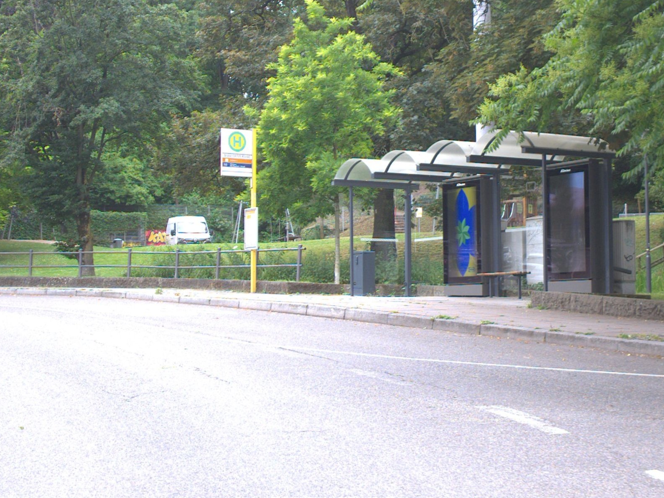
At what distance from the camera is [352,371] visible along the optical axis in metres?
14.6

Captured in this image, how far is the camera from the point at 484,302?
2412cm

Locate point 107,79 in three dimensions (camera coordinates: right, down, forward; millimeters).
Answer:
(-5793, -4344, 36918)

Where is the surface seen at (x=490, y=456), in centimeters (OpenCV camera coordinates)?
(105, 136, 945)

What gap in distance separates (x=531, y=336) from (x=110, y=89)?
22941mm

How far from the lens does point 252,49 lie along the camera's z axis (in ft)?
161

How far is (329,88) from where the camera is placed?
3603 cm

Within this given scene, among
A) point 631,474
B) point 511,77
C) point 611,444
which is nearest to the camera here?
point 631,474

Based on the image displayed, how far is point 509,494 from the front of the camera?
827 centimetres

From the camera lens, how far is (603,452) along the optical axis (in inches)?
378

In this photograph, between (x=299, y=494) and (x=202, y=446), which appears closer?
(x=299, y=494)

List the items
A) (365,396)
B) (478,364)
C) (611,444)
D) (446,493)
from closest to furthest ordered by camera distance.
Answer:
1. (446,493)
2. (611,444)
3. (365,396)
4. (478,364)

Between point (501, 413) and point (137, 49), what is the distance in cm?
2895

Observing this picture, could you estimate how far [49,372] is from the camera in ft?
47.8

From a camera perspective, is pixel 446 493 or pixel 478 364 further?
pixel 478 364

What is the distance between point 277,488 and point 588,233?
53.8 feet

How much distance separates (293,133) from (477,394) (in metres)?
21.6

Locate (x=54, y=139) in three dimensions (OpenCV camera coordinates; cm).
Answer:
(-782, -307, 4032)

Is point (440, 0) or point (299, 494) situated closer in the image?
point (299, 494)

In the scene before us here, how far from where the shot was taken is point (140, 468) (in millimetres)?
9197

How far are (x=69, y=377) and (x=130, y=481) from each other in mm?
5424

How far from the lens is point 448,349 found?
56.8ft

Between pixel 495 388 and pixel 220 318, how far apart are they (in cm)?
1001
